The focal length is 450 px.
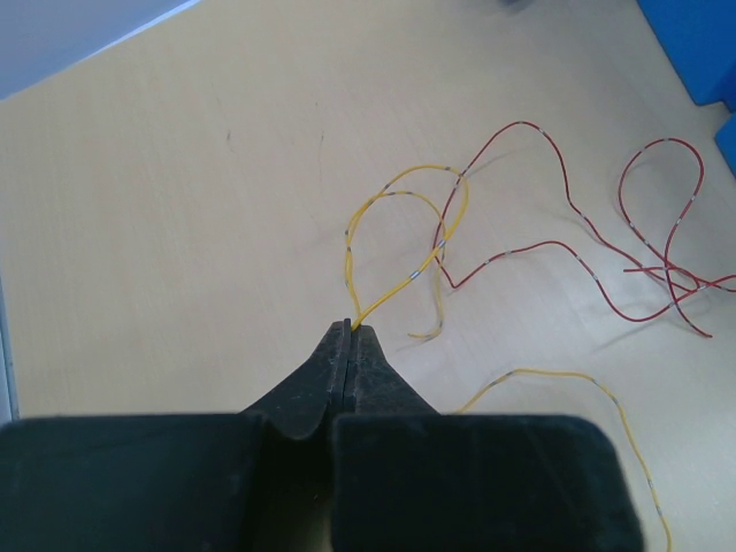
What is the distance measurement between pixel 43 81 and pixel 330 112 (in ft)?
0.962

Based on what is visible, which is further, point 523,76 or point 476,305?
point 523,76

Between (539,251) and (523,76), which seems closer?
(539,251)

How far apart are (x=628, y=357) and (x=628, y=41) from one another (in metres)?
0.232

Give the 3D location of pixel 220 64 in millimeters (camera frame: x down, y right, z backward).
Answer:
(-189, -132, -389)

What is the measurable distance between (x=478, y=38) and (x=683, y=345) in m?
0.264

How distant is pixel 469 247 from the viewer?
0.304 m

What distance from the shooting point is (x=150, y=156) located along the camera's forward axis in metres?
0.374

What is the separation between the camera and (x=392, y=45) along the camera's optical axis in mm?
363

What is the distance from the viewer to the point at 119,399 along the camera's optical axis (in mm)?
318

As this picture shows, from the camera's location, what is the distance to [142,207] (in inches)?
14.22

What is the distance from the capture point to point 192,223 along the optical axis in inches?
13.70

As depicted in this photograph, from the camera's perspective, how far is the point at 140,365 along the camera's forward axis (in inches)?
12.71

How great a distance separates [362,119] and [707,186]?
24.1 centimetres

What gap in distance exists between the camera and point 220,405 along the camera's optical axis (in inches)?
11.97

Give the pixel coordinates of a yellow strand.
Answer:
(391,196)

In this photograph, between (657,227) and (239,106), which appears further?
(239,106)

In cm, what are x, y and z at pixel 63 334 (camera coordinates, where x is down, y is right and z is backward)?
(4.0, -23.6, -34.1)
